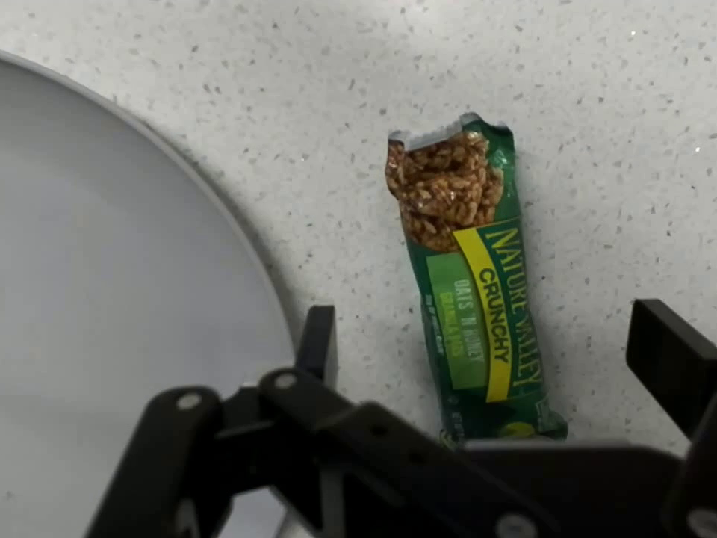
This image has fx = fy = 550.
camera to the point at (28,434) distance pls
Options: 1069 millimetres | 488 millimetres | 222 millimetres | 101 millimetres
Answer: 222 millimetres
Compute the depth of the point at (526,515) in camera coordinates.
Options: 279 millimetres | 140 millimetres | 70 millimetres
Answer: 70 millimetres
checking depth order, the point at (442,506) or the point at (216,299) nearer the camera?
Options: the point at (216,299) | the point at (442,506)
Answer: the point at (442,506)
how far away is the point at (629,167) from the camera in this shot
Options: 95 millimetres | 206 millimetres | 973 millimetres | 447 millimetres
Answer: 206 millimetres
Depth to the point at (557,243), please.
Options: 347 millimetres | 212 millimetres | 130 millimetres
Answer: 212 millimetres
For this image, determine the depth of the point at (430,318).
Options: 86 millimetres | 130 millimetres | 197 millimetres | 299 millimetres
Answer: 197 millimetres
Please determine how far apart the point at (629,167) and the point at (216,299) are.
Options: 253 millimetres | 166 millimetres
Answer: 166 millimetres
